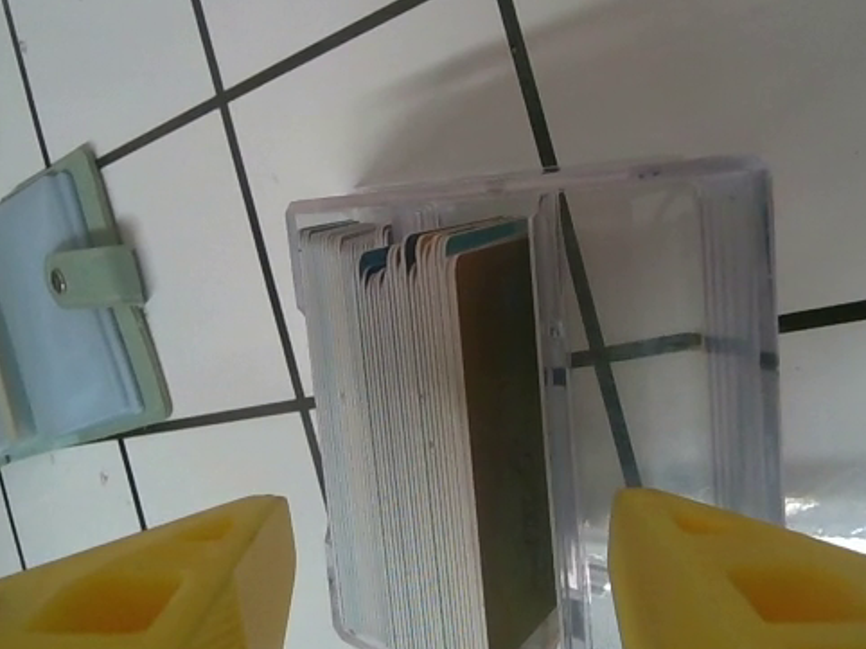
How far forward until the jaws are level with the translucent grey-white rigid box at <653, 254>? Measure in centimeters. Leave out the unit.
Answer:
7.9
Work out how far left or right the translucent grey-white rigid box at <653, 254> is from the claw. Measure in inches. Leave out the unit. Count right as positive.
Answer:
+1.9
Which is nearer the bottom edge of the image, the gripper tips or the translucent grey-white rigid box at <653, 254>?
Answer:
the gripper tips
